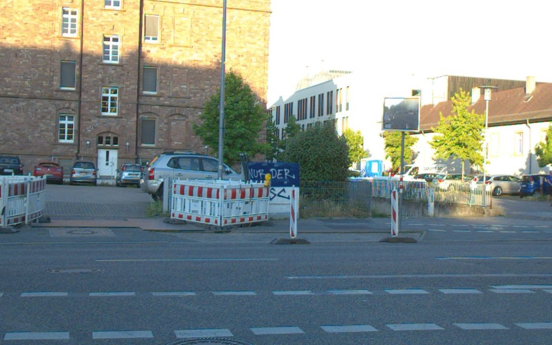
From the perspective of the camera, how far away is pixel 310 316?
7.42 metres

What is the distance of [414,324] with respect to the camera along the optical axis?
7103 millimetres

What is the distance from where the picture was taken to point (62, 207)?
23.2 m

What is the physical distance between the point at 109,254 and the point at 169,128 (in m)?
46.1

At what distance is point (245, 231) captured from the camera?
747 inches

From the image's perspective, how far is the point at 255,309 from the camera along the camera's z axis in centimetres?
769

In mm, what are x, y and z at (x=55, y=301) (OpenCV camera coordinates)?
(-2260, 1256, 7862)

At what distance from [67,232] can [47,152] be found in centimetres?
4111

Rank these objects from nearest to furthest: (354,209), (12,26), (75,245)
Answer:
(75,245) < (354,209) < (12,26)

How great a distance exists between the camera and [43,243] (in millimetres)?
15639

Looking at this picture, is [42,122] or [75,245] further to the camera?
[42,122]

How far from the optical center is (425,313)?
777 cm

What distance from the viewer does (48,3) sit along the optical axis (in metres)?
56.4

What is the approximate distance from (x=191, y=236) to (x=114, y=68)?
137 ft

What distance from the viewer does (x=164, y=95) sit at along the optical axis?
192 ft

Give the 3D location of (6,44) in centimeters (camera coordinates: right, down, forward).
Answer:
(-1968, -888, 5566)

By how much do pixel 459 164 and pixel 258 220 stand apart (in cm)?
5283

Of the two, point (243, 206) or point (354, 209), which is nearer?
point (243, 206)

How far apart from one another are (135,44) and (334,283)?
165 ft

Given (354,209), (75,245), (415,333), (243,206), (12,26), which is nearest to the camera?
(415,333)

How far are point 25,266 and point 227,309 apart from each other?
14.9 ft

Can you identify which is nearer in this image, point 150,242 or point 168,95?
point 150,242

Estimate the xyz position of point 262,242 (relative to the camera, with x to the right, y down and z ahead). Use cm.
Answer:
(-30, 148, 1687)
